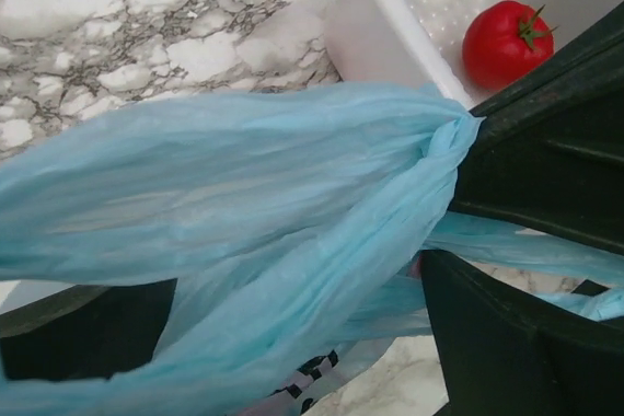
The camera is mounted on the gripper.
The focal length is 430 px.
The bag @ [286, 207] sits 5.0cm from the gripper's fingertips.
